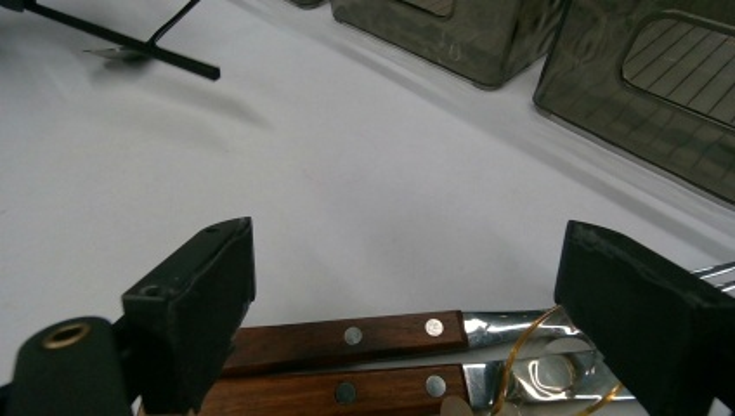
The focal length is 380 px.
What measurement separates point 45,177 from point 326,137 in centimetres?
14.6

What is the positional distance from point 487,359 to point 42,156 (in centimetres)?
24.3

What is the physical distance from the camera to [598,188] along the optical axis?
0.168 meters

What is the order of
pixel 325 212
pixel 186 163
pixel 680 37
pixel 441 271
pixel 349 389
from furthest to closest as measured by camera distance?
pixel 680 37 → pixel 186 163 → pixel 325 212 → pixel 441 271 → pixel 349 389

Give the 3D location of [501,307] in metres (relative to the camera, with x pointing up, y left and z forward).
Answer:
(-0.036, -0.048, 0.135)

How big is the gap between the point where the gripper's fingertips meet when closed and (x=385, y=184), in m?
0.065

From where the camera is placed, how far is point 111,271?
6.02 inches

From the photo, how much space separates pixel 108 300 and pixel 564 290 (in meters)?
0.157

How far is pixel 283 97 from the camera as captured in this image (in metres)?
0.224

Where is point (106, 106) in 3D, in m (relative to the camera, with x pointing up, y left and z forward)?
(0.062, 0.160, 0.230)

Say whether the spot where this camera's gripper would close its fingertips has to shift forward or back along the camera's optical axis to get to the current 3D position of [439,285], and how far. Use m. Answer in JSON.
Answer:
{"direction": "forward", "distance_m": 0.029}

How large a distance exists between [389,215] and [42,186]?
0.574 ft

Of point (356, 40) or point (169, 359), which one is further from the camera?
point (356, 40)

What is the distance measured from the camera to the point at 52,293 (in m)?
0.148

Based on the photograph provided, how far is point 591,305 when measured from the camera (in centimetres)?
8.1

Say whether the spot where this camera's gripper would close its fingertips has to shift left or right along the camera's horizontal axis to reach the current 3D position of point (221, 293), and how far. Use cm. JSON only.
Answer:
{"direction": "left", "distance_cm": 3.7}

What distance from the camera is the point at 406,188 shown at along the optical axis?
0.568 ft

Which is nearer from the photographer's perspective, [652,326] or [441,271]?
[652,326]

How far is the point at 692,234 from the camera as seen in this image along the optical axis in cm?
15.1

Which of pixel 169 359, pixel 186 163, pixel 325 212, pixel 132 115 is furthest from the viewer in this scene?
pixel 132 115

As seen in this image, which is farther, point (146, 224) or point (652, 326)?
point (146, 224)

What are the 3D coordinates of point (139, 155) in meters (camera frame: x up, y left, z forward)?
(0.028, 0.121, 0.199)

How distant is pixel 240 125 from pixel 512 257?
6.16 inches

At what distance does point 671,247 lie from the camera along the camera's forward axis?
0.148m

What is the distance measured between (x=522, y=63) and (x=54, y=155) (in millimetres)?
267

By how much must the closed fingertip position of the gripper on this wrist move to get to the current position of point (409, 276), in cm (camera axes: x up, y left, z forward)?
(-2.0, -0.8, 3.2)

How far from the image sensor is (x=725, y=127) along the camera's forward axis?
0.144m
